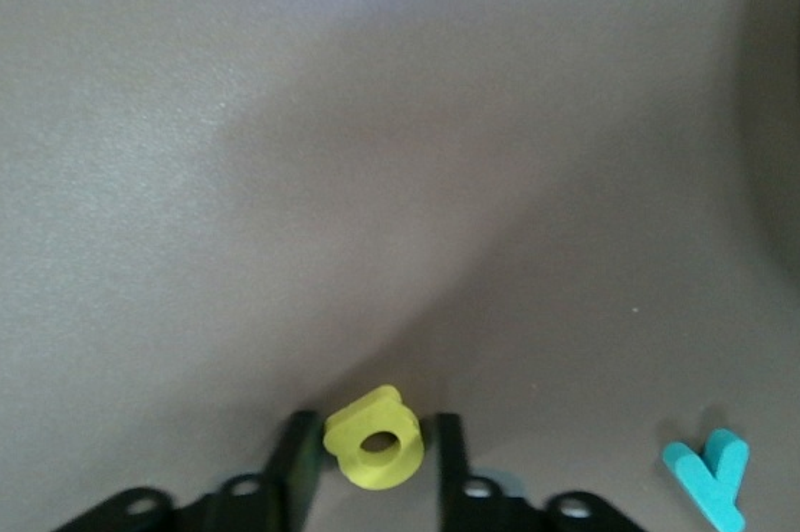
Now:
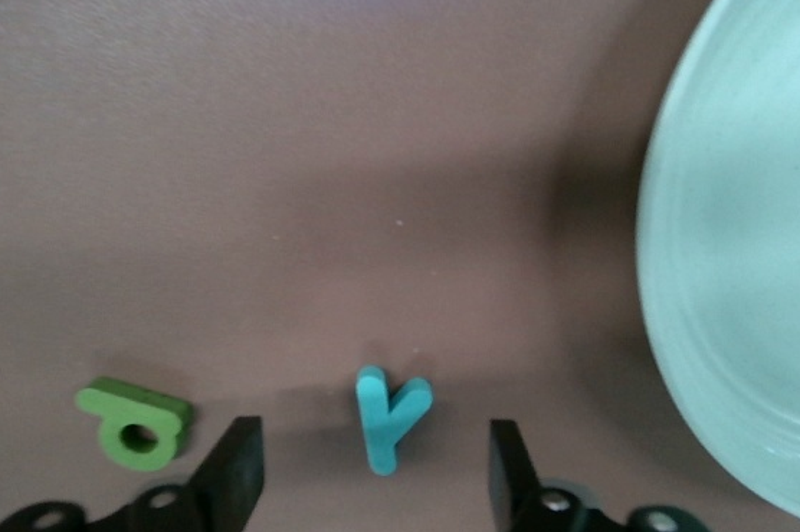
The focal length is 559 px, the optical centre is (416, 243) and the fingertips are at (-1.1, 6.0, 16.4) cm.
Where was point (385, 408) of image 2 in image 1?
[709, 476]
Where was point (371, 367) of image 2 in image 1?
[673, 444]
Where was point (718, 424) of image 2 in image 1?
out of view
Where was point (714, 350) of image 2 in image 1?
out of view
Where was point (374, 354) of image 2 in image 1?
[667, 429]
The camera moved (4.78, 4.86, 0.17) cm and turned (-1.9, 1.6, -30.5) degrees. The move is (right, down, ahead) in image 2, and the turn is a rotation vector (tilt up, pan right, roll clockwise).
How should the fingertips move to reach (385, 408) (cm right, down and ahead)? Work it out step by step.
Match in image 1: (709, 476)
Lens distortion: small
Corrected for the turn = (709, 476) rotated by (1.9, -1.6, 30.5) degrees = (537, 562)
Parallax in y = 562 − 408 = 154 px
Pixels from centre = 562 − 243 = 319 px
Depth = (focal length × move down − pixels from centre × move ahead) / parallax = (559 × 4.86 − 319 × 0.17) / 154 = (2716.74 − 54.23) / 154 = 2662.51 / 154 = 17.3 cm
Right of the camera = (x − centre x) × depth / focal length = (385 − 416) × 17.3 / 559 = -1.0 cm
Down from the camera = (y − centre y) × depth / focal length = (408 − 243) × 17.3 / 559 = 5.1 cm
Offset = (right, down, depth) − fingertips = (-1.0, 5.1, 17.3) − (-1.1, 6.0, 16.4) = (0.1, -0.9, 0.9) cm
Between the fingers? maybe
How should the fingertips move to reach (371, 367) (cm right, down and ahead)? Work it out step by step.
Match in image 1: (673, 444)
Lens distortion: small
Corrected for the turn = (673, 444) rotated by (1.9, -1.6, 30.5) degrees = (523, 518)
Parallax in x = 523 − 371 = 152 px
Pixels from centre = 523 − 416 = 107 px
Depth = (focal length × move right − pixels from centre × move ahead) / parallax = (559 × 4.78 − 107 × 0.17) / 152 = (2672.02 − 18.19) / 152 = 2653.83 / 152 = 17.5 cm
Right of the camera = (x − centre x) × depth / focal length = (371 − 416) × 17.5 / 559 = -1.4 cm
Down from the camera = (y − centre y) × depth / focal length = (367 − 243) × 17.5 / 559 = 3.9 cm
Offset = (right, down, depth) − fingertips = (-1.4, 3.9, 17.5) − (-1.1, 6.0, 16.4) = (-0.3, -2.1, 1.1) cm
Between the fingers? no
